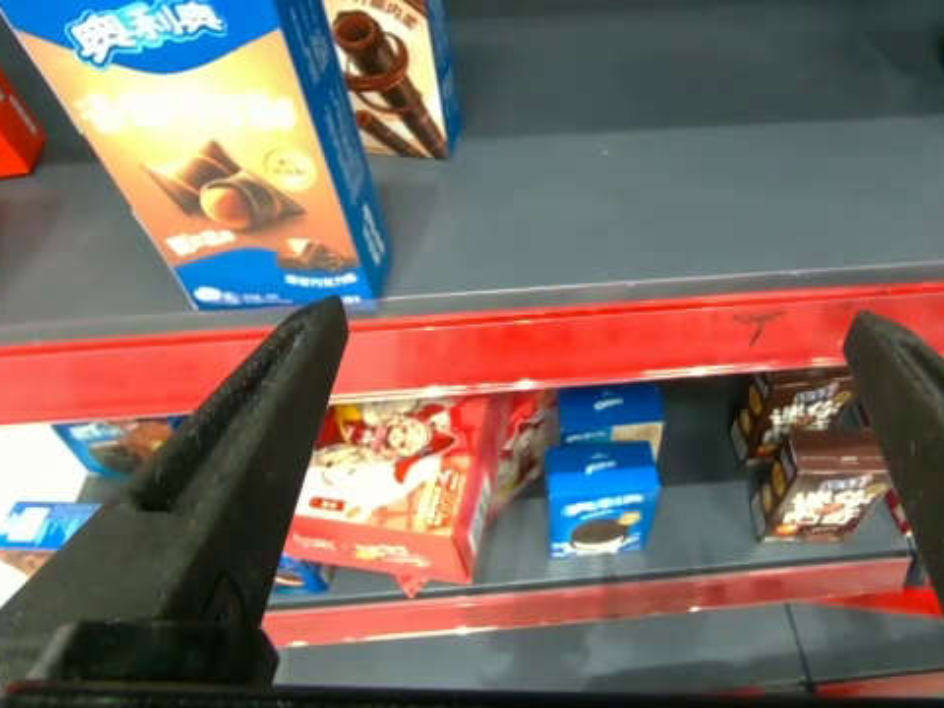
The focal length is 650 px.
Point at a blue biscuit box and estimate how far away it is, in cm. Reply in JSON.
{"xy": [604, 474], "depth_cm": 56.3}
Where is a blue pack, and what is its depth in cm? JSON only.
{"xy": [115, 445], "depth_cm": 63.9}
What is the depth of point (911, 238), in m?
0.34
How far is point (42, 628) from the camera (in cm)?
6.6
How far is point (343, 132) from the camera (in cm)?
25.5
